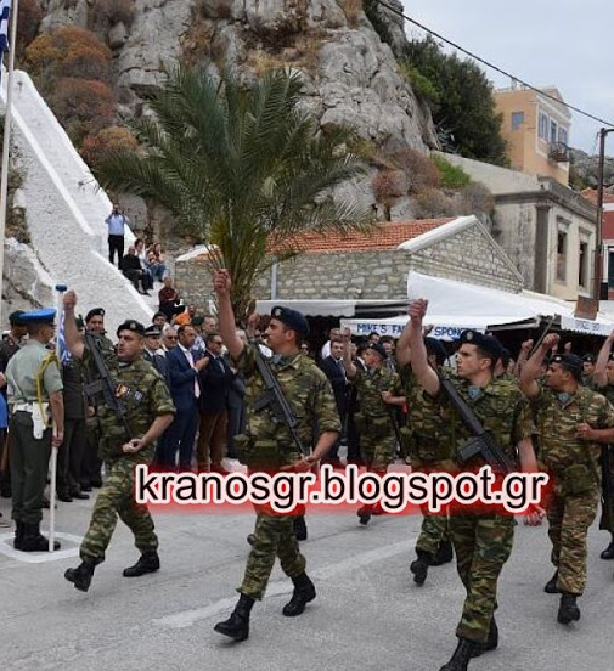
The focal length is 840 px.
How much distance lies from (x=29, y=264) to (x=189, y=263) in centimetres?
458

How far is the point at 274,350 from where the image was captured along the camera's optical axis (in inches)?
202

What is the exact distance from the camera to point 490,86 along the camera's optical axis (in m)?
43.8

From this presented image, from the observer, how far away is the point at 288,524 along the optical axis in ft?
16.0

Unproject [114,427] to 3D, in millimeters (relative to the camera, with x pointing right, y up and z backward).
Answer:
(-1316, -629, -5754)

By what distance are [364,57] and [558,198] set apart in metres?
9.76

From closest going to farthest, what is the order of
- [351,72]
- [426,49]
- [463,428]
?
[463,428] → [351,72] → [426,49]

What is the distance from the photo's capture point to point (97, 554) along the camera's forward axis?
5.37 metres

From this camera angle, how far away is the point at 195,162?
14116 mm

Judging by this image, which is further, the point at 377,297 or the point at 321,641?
the point at 377,297

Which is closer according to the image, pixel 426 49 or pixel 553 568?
pixel 553 568

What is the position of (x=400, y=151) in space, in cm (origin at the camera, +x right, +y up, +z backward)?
(361, 711, -3210)

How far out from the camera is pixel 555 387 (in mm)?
5824

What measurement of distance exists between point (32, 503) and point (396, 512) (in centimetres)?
398

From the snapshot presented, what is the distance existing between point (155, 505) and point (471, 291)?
10011 mm

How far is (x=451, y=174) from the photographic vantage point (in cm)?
3446

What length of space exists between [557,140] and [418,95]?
15591 millimetres

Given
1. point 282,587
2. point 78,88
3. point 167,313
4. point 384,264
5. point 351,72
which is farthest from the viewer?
point 351,72

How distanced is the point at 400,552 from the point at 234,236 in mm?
8302

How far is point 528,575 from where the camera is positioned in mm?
6491

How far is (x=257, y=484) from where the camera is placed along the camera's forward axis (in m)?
4.97

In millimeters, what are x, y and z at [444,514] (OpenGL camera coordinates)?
(1028, -1341, -6270)
